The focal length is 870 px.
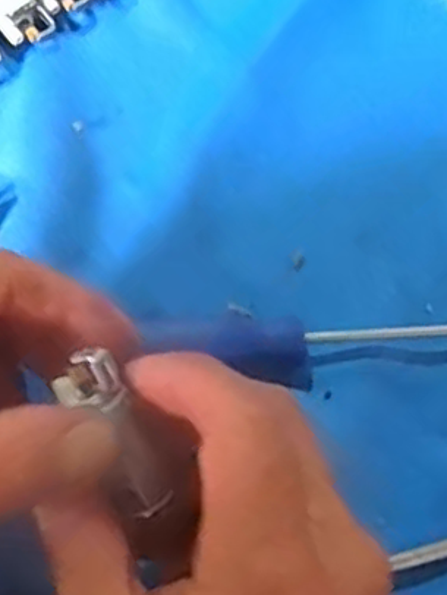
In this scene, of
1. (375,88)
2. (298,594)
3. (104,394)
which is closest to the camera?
(298,594)

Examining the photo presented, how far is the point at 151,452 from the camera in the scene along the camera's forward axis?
0.812ft

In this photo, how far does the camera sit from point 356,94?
0.34 meters

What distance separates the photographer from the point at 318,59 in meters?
0.35

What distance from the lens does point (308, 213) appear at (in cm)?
33.1

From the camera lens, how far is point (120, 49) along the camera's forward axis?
0.35 meters

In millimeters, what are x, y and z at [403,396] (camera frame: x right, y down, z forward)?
(63, 34, 308)

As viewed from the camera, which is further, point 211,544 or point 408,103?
point 408,103

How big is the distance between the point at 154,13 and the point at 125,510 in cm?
21.4

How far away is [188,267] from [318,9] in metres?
0.12

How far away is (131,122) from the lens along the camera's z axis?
0.34m

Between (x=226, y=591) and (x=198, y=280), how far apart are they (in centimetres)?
14.0

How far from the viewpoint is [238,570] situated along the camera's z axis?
20.1 centimetres

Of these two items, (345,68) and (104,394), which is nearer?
(104,394)

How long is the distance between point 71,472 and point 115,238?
11.9cm

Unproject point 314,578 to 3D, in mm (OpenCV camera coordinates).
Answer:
(21, 64, 204)

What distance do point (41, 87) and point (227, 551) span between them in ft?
0.71

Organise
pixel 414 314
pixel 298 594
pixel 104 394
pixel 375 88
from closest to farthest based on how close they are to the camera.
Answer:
pixel 298 594 → pixel 104 394 → pixel 414 314 → pixel 375 88

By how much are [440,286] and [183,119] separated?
119 millimetres

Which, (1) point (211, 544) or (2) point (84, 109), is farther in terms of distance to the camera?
(2) point (84, 109)

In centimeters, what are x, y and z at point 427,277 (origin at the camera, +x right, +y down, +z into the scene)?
(7.6, -0.7, 32.2)

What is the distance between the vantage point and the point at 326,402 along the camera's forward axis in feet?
1.00

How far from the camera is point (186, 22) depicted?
0.36m
